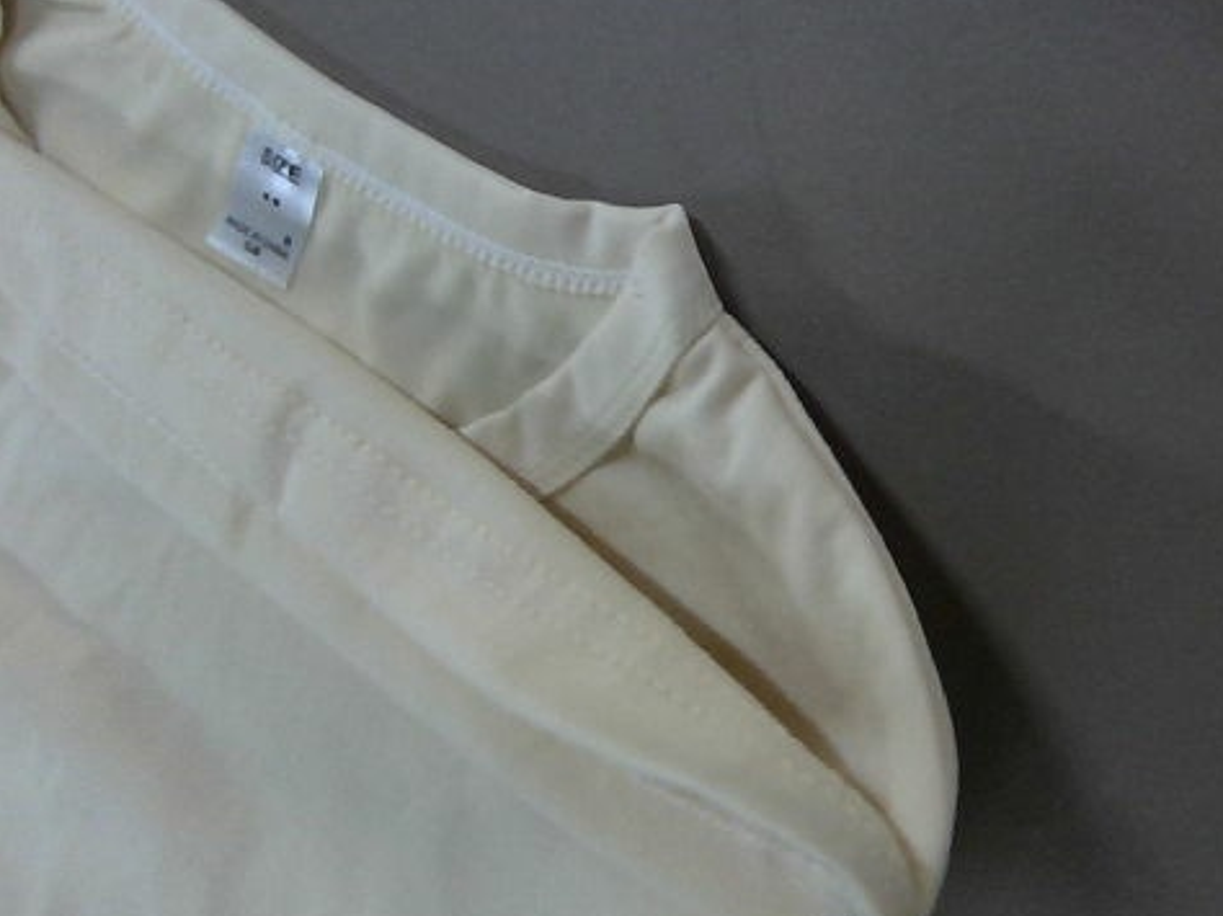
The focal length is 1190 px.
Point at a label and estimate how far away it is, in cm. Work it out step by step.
Pixel: (261, 228)
Edge pixels: (246, 266), (291, 148)
Span in pixels = √((291 − 246)² + (266 − 148)²) = 126 px
Actual span ≈ 2.8 cm
Depth = focal length × actual span / span in pixels = 1190 × 2.8 / 126 = 26.4 cm
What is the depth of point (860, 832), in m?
0.179
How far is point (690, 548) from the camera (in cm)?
22.0
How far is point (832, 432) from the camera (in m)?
0.212
